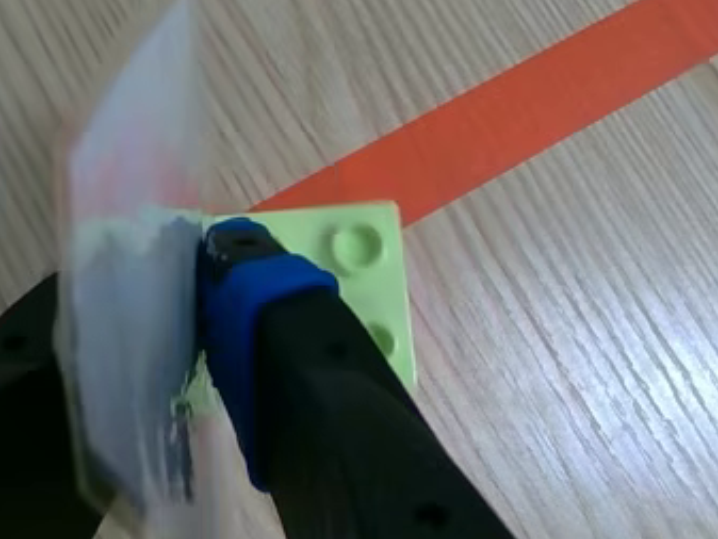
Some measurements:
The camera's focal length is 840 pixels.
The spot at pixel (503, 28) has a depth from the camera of 19.4 cm.
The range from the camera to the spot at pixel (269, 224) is 17.1 cm.
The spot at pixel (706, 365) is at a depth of 18.7 cm.
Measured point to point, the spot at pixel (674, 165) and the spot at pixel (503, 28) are 4.9 cm apart.
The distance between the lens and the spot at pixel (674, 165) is 19.3 cm.
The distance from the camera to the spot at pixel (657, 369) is 18.5 cm.
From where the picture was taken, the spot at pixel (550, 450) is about 18.0 cm away.
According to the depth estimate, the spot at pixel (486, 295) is 18.4 cm from the camera.
